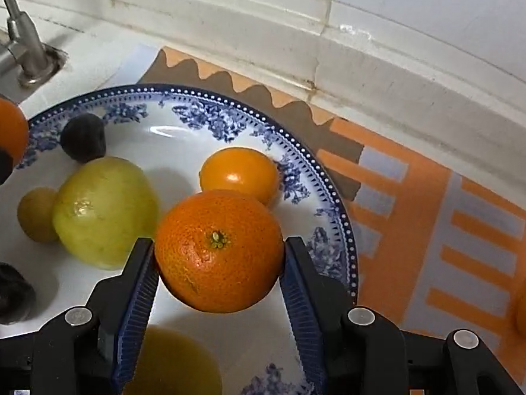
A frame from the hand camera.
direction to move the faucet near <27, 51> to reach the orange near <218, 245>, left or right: right
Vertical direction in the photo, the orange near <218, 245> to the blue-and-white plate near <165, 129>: up.
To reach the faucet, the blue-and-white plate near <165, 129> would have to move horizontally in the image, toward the left.
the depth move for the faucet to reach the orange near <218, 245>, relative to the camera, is closer
